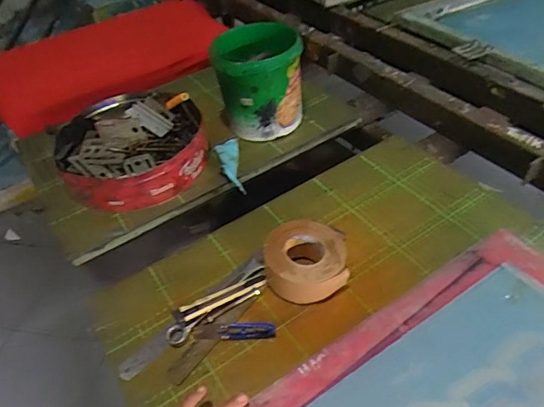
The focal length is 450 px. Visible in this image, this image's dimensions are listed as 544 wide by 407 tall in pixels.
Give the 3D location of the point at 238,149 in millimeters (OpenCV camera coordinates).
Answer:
(-61, -99, 827)

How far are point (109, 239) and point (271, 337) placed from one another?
0.305 metres

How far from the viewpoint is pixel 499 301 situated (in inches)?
21.02

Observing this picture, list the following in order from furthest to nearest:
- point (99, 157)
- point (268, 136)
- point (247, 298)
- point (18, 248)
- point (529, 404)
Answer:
1. point (18, 248)
2. point (268, 136)
3. point (99, 157)
4. point (247, 298)
5. point (529, 404)

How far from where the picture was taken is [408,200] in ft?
2.294

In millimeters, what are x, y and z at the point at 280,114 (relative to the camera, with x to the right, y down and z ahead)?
(16, -160, 805)

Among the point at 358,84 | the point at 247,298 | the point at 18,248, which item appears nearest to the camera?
the point at 247,298

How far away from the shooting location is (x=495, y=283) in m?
0.554

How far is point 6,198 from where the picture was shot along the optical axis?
201.1 centimetres

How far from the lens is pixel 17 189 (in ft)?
6.569

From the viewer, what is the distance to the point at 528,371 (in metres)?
0.471

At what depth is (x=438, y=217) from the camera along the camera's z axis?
664 millimetres

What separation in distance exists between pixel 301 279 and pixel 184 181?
0.287m

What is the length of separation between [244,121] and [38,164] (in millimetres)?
418

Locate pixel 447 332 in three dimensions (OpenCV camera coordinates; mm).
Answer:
(202, 148, 514)

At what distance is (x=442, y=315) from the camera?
530 millimetres

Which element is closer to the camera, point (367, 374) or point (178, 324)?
point (367, 374)

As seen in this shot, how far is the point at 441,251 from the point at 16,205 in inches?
76.66

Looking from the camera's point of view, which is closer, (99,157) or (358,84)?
(99,157)

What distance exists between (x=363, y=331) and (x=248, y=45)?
574 mm

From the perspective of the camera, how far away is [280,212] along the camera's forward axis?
715mm

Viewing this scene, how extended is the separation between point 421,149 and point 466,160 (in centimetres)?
10.7

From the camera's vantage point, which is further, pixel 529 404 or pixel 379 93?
pixel 379 93
